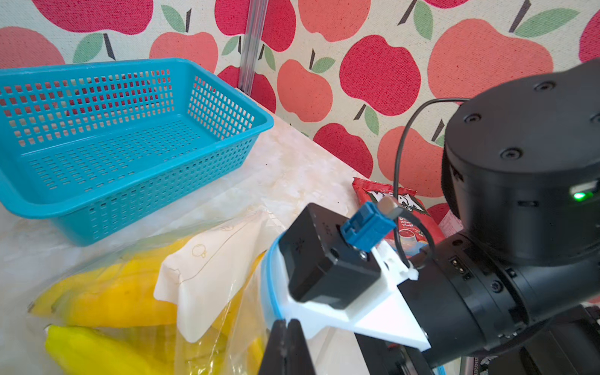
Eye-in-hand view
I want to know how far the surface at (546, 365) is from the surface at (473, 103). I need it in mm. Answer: roughly 305 mm
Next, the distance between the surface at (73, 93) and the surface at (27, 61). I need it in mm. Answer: roughly 101 mm
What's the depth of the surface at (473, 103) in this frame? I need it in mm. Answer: roughly 123 mm
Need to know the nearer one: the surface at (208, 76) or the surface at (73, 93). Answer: the surface at (73, 93)
